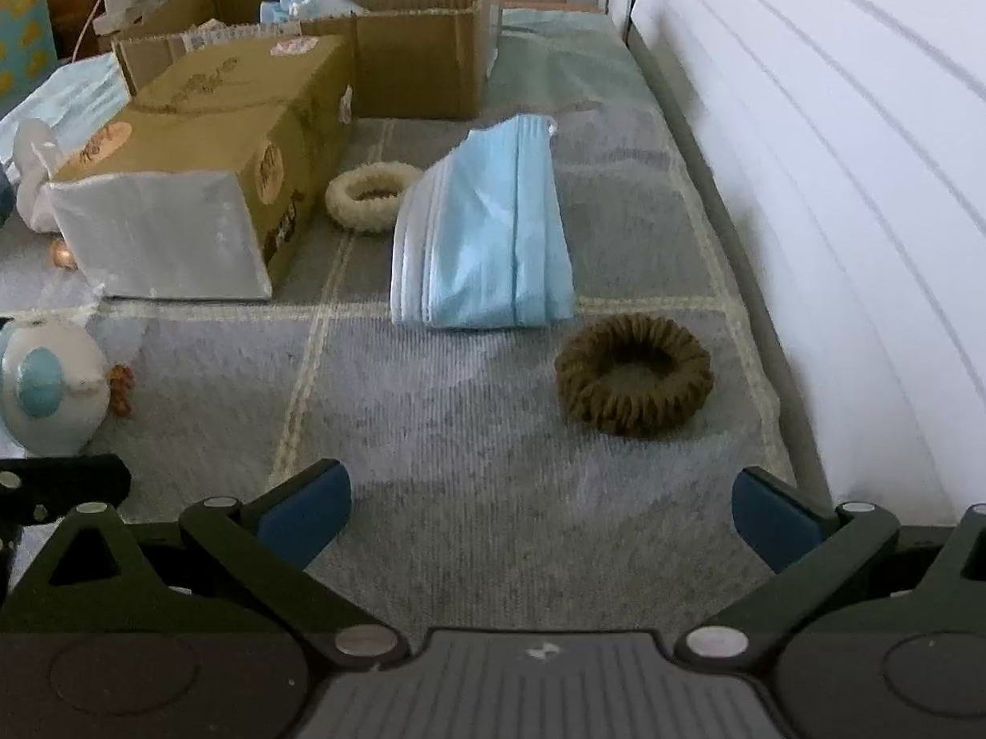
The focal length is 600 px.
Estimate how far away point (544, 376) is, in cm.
18.8
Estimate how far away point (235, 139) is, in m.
0.180
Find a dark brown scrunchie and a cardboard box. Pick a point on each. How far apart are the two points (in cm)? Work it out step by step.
Dark brown scrunchie: pixel (667, 347), depth: about 18.3 cm
Cardboard box: pixel (193, 195), depth: about 17.3 cm
Difference across the image: about 16.4 cm
Depth difference = 18.3 - 17.3 = 1.0 cm
Distance = sqrt(difference across the image^2 + depth difference^2) = sqrt(16.4^2 + 1.0^2) = 16.4 cm
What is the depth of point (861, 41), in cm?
15.0
